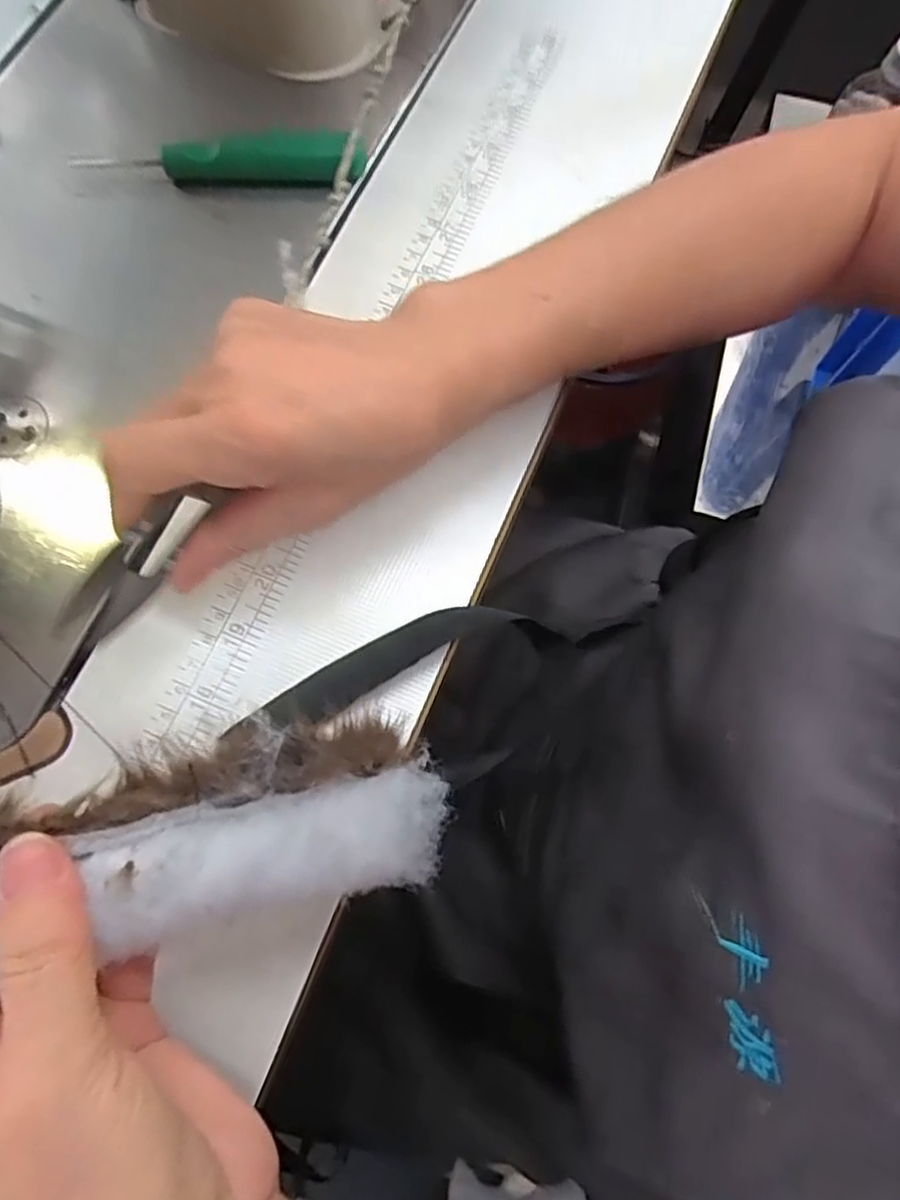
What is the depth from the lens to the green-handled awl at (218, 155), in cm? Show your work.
Edge pixels: (69, 163), (366, 161)
Real size parallel to the image plane ≈ 13.1 cm
Apparent size = √((366 − 69)² + (163 − 161)²) = 297 px
Focal length ≈ 700 px
Distance from the camera = focal length × real size / apparent size = 700 × 13.1 / 297 = 30.9 cm
